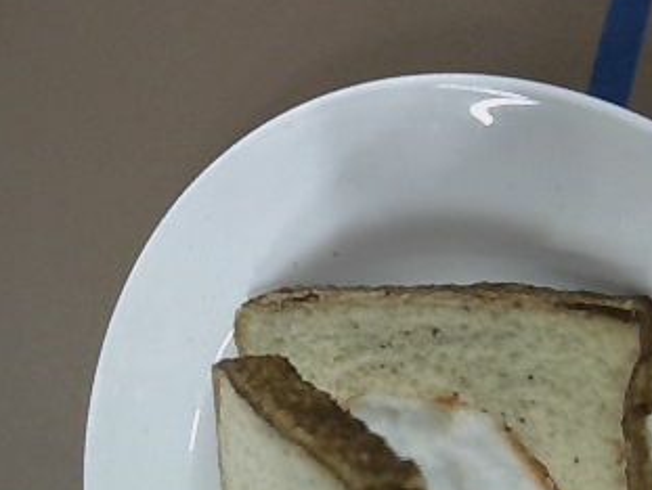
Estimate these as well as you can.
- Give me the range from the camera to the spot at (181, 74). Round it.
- 31 cm, roughly.
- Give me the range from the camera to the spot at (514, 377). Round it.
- 22 cm, roughly.
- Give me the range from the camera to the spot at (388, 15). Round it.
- 27 cm, roughly.
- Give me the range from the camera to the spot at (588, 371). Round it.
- 21 cm, roughly.
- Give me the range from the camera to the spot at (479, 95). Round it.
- 22 cm, roughly.
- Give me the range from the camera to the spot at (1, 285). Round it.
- 37 cm, roughly.
